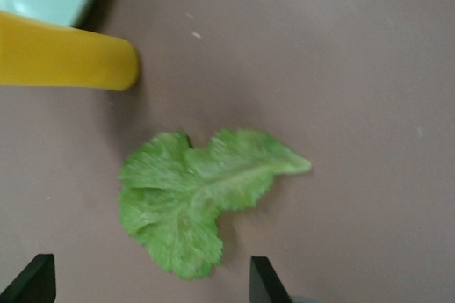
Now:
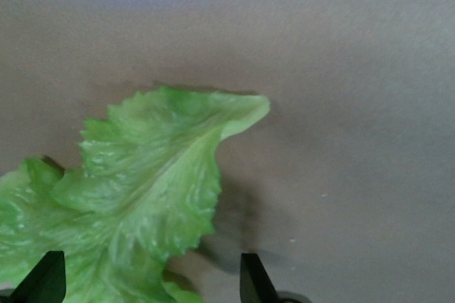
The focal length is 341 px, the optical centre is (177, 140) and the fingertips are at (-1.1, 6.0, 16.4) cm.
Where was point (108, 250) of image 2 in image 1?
[189, 197]
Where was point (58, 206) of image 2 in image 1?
[181, 160]
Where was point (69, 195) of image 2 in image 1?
[191, 158]
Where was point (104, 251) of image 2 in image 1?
[186, 197]
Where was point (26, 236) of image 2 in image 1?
[158, 165]
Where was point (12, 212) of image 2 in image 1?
[160, 151]
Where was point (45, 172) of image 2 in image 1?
[184, 141]
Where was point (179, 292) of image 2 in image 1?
[215, 237]
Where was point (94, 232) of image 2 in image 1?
[188, 184]
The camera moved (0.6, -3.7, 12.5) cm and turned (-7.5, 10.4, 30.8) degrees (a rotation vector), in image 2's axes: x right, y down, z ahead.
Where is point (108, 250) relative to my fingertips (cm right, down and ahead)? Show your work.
In image 1: (189, 197)
Lens distortion: small
Without the rotation = (189, 197) rotated by (7.5, -10.4, -30.8) degrees = (146, 156)
Disparity in y = 156 - 250 = -94 px
Pixels from centre = 156 - 140 = 16 px
Depth = (focal length * move down - pixels from centre * move ahead) / disparity = (341 * (-3.7) - 16 * 12.5) / (-94) = (-1261.7 - 200) / (-94) = -1461.7 / (-94) = 15.6 cm
Right of the camera = (x - centre x) * depth / focal length = (108 - 177) * 15.6 / 341 = -3.2 cm
Down from the camera = (y - centre y) * depth / focal length = (250 - 140) * 15.6 / 341 = 5.0 cm
From the fingertips = (right, down, depth) - fingertips = (-3.2, 5.0, 15.6) - (-1.1, 6.0, 16.4) = (-2.1, -1.0, -0.8) cm
Is that point where the fingertips would close? maybe
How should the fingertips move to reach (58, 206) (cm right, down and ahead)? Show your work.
In image 1: (181, 160)
Lens distortion: small
Without the rotation = (181, 160) rotated by (7.5, -10.4, -30.8) degrees = (119, 129)
Disparity in y = 129 - 206 = -77 px
Pixels from centre = 129 - 140 = -11 px
Depth = (focal length * move down - pixels from centre * move ahead) / disparity = (341 * (-3.7) - (-11) * 12.5) / (-77) = (-1261.7 - (-137.5)) / (-77) = -1124.2 / (-77) = 14.6 cm
Right of the camera = (x - centre x) * depth / focal length = (58 - 177) * 14.6 / 341 = -5.1 cm
Down from the camera = (y - centre y) * depth / focal length = (206 - 140) * 14.6 / 341 = 2.8 cm
From the fingertips = (right, down, depth) - fingertips = (-5.1, 2.8, 14.6) - (-1.1, 6.0, 16.4) = (-4.0, -3.2, -1.8) cm
Is that point where the fingertips would close? no
